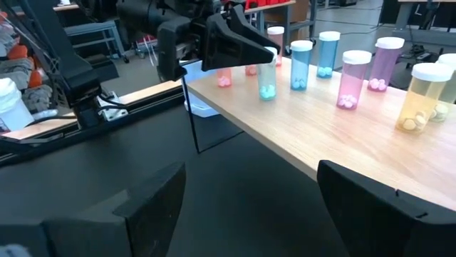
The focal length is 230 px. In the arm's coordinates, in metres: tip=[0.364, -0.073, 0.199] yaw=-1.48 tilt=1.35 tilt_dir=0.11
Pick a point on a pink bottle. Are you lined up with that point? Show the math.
Pink bottle: pixel (357, 58)
Where the gripper would land if lowered vertically: below the picture
Offset right in the picture ≈ 0.123 m
Offset up in the picture ≈ 0.157 m
Picture right, in the arm's axes = (cos(yaw), sin(yaw)) = (cos(-1.48), sin(-1.48)) = (0.091, -0.996)
Picture up, in the arm's axes = (-sin(yaw), cos(yaw)) = (0.996, 0.091)
Move = offset right * picture right + offset up * picture up = 0.123 * (0.091, -0.996) + 0.157 * (0.996, 0.091) = (0.168, -0.108) m
Goal = tip + move = (0.364, -0.073) + (0.168, -0.108) = (0.532, -0.181) m
Distance to move = sqrt(0.168^2 + (-0.108)^2) = 0.200 m
Lined up (within 0.02 m)? 0.200 >= 0.02, so no
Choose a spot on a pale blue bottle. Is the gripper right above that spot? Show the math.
Pale blue bottle: pixel (301, 46)
Where the gripper would land if lowered vertically: below the picture
Offset right in the picture ≈ 0.082 m
Offset up in the picture ≈ 0.217 m
Picture right, in the arm's axes = (cos(yaw), sin(yaw)) = (cos(-1.48), sin(-1.48)) = (0.091, -0.996)
Picture up, in the arm's axes = (-sin(yaw), cos(yaw)) = (0.996, 0.091)
Move = offset right * picture right + offset up * picture up = 0.082 * (0.091, -0.996) + 0.217 * (0.996, 0.091) = (0.224, -0.062) m
Goal = tip + move = (0.364, -0.073) + (0.224, -0.062) = (0.588, -0.135) m
Distance to move = sqrt(0.224^2 + (-0.062)^2) = 0.232 m
Lined up (within 0.02 m)? 0.232 >= 0.02, so no
